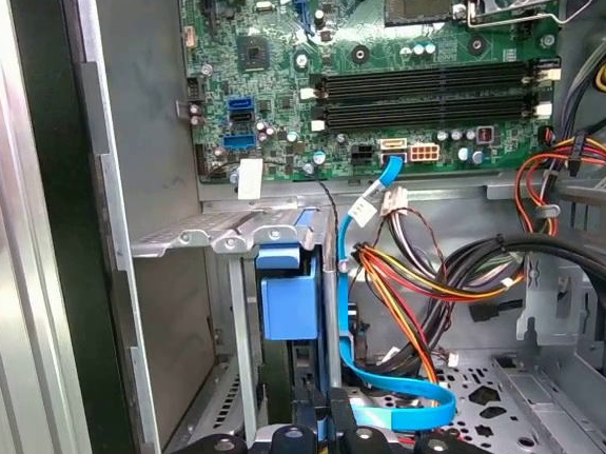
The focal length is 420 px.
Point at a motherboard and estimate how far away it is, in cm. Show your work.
Location: (324, 81)
Edges: (187, 84), (552, 84)
Apparent size = 552 − 187 = 365 px
True size ≈ 23.7 cm
Distance from the camera = focal length × true size / apparent size = 420 × 23.7 / 365 = 27.3 cm
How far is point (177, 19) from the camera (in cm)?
28.2
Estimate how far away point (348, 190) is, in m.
0.305
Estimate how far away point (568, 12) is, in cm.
25.0
